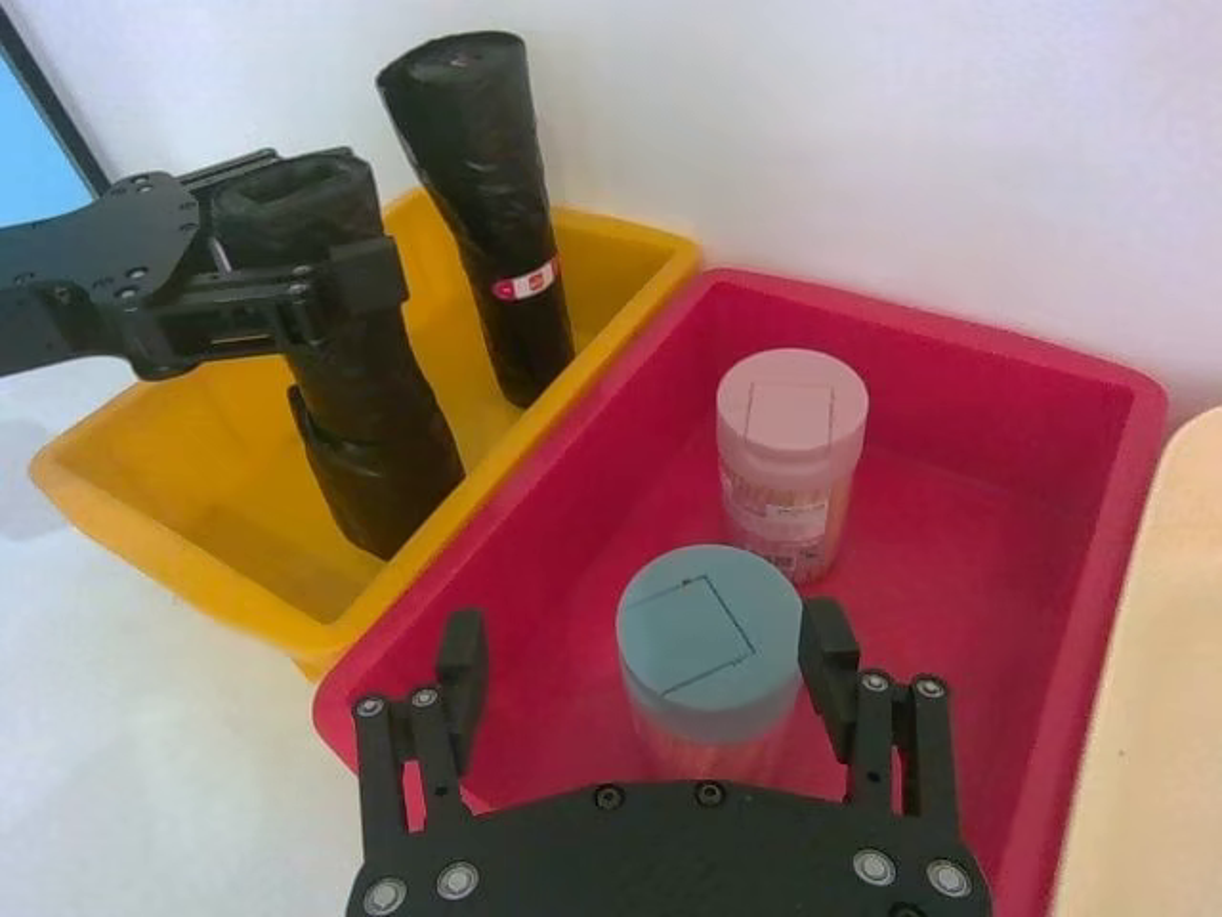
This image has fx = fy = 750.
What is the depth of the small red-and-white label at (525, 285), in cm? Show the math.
Actual size ≈ 2.8 cm
Endpoints: (497, 297), (555, 273)
Size in the image = sqrt((555 - 497)^2 + (297 - 273)^2) = 63 px
Distance from the camera = focal length * actual size / size in the image = 750 * 2.8 / 63 = 33.3 cm
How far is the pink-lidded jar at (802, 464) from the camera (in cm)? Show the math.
Actual size ≈ 4.5 cm
Endpoints: (719, 452), (855, 473)
Size in the image = sqrt((855 - 719)^2 + (473 - 452)^2) = 138 px
Distance from the camera = focal length * actual size / size in the image = 750 * 4.5 / 138 = 24.5 cm
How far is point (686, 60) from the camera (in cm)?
29.6
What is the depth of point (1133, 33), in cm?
21.0
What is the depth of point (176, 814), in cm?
26.5
